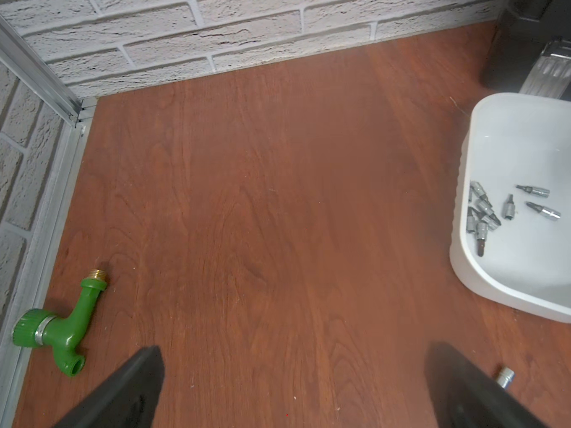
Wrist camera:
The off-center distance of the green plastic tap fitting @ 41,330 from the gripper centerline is 0.29 metres left.
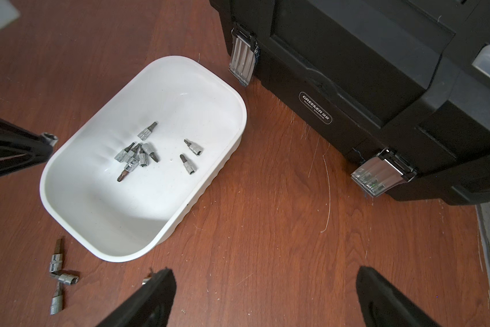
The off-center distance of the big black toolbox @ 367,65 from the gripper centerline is 0.09 metres right.
